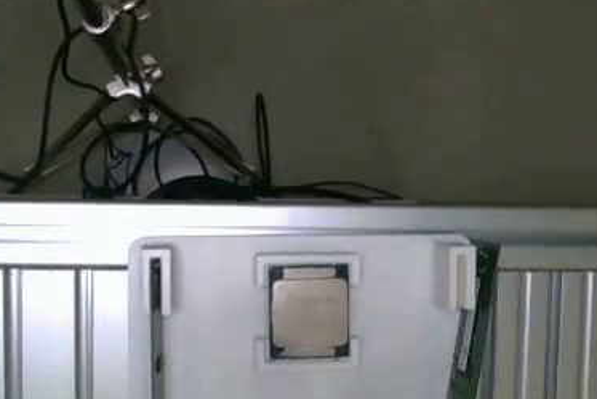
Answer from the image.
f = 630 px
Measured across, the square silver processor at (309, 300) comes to 4.3 cm.
